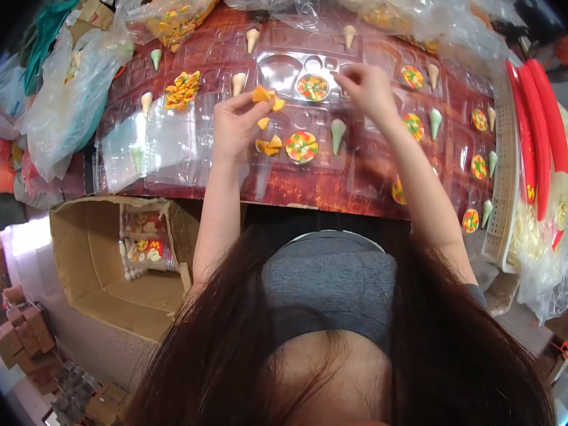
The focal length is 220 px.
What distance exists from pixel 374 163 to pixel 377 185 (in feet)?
0.14

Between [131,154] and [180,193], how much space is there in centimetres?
15.6

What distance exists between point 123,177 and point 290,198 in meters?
0.38

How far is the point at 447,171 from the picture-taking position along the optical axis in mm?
369

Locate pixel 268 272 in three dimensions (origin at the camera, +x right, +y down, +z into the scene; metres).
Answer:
(-0.017, 0.065, 0.233)

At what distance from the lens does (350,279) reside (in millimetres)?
208

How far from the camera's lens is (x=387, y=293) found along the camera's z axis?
190 millimetres

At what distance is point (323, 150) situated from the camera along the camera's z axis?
39.2 centimetres

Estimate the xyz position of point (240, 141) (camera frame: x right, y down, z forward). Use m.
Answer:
(-0.057, -0.094, 0.275)

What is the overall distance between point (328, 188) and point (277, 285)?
0.779 ft

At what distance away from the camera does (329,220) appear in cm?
41.6

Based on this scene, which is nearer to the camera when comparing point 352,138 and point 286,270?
point 286,270

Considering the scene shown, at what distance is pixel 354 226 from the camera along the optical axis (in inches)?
16.12

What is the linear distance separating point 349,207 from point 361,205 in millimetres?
24

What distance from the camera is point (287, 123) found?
39.3cm

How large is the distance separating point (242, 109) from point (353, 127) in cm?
20.8

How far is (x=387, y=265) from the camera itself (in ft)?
0.69

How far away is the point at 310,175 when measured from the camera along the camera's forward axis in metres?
0.40

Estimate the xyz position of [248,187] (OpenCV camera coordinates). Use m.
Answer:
(-0.067, -0.049, 0.415)
